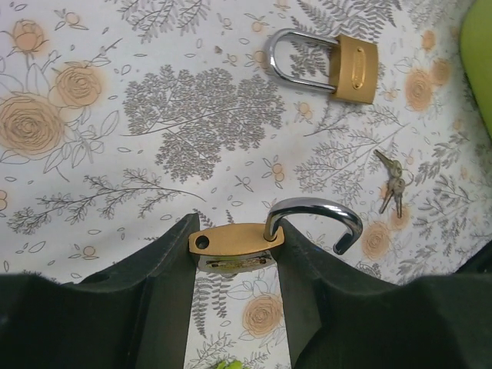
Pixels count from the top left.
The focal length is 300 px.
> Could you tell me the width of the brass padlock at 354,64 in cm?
About 4.9 cm.
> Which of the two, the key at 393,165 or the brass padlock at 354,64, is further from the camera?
The key, I'd say.
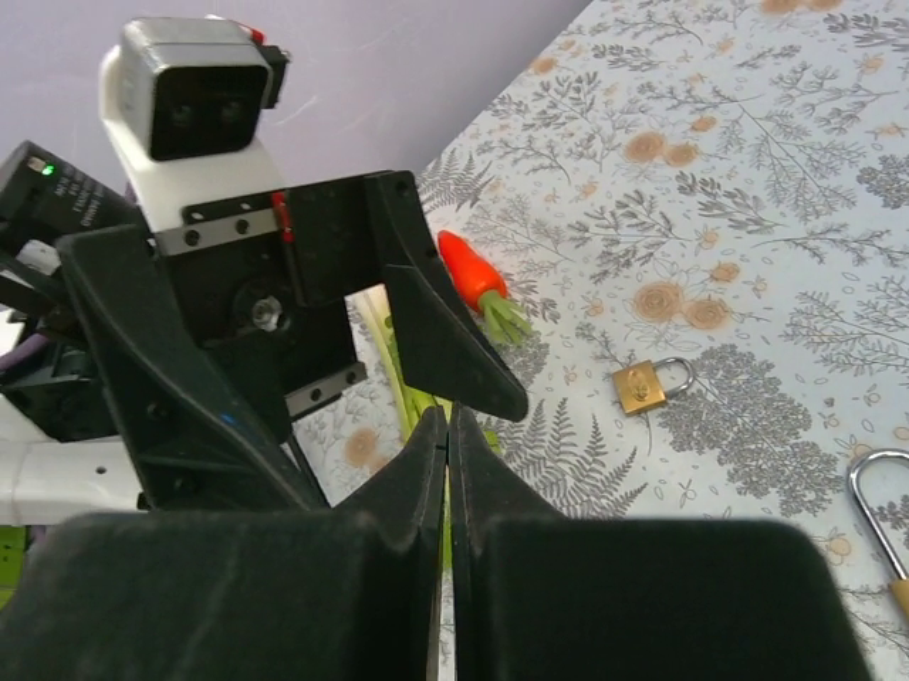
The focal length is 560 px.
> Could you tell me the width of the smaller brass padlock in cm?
About 3.5 cm.
